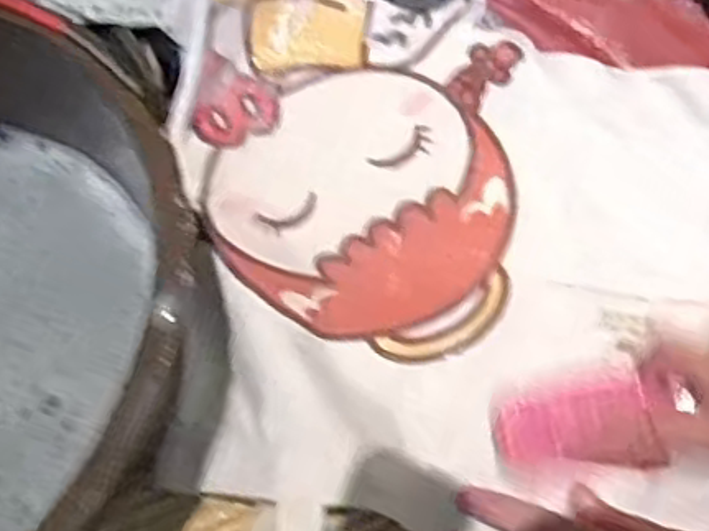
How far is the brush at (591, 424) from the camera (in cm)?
46.8
